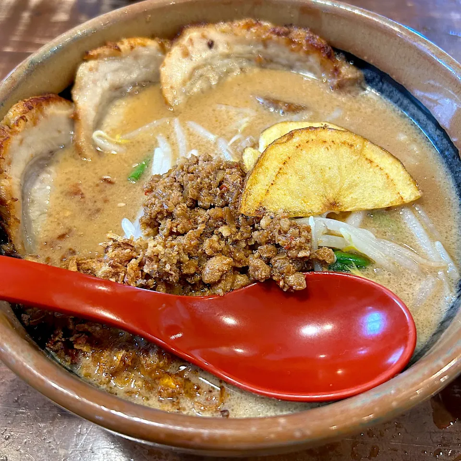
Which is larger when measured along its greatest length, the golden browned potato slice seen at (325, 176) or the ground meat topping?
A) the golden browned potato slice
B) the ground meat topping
B
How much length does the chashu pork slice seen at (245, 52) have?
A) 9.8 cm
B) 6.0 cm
A
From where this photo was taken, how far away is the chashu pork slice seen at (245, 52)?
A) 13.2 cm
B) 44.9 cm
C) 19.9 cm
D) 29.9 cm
D
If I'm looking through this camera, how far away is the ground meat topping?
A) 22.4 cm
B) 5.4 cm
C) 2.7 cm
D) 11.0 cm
A
